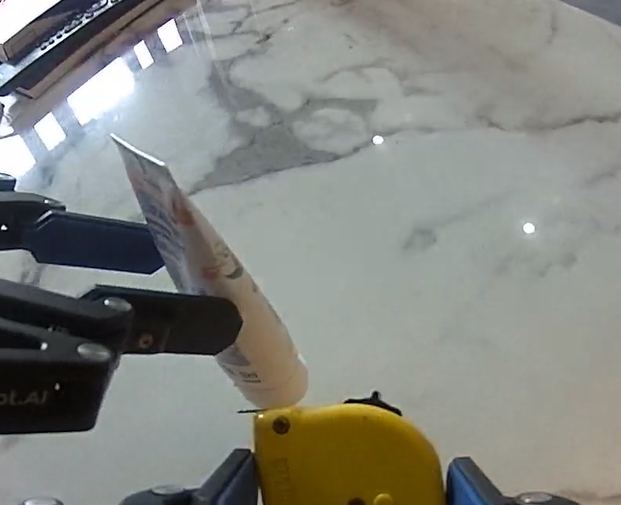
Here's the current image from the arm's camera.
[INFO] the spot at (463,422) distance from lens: 24.4 cm
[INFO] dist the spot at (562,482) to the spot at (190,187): 26.8 cm
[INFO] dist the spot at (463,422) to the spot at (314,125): 21.5 cm
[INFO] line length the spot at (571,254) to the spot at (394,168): 11.4 cm
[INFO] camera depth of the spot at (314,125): 37.5 cm
